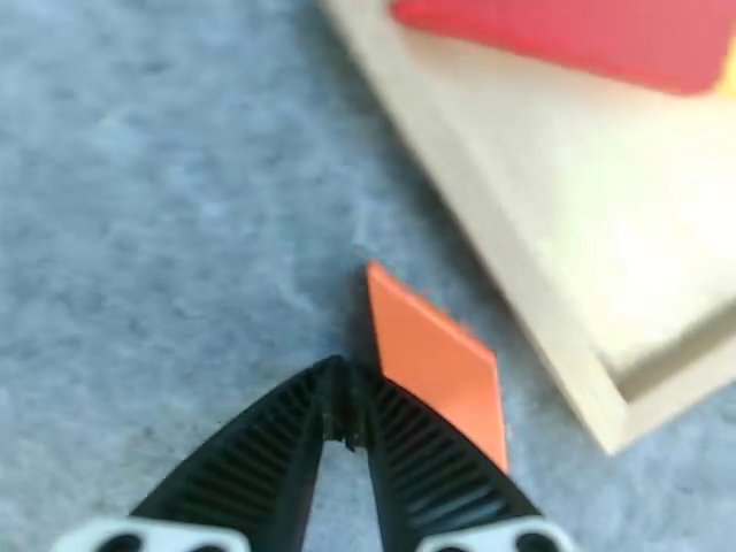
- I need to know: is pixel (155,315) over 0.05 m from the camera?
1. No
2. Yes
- 2.
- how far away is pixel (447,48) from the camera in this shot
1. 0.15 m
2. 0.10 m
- 2.
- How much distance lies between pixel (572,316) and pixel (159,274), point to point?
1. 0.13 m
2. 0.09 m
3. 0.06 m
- 2.
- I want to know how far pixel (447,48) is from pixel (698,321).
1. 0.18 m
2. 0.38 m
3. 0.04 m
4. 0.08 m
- 4.
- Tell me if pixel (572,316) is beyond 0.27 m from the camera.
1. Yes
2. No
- 2.
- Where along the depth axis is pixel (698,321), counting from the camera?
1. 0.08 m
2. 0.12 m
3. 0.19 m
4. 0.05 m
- 2.
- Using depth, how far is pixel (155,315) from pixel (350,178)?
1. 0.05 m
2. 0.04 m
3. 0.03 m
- 1.
